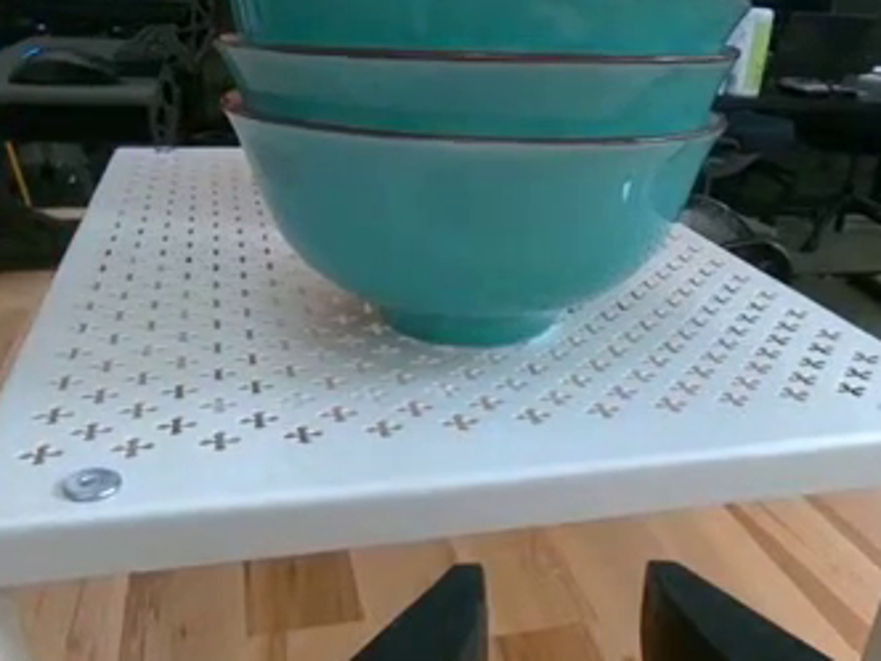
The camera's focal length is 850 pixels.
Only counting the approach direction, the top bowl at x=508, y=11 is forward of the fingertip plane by 7 centimeters.
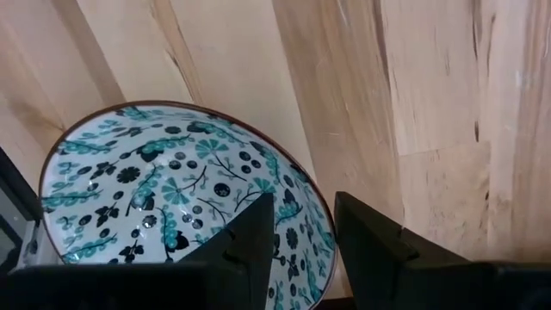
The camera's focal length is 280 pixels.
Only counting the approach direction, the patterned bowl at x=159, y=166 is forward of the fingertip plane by 4 centimeters.
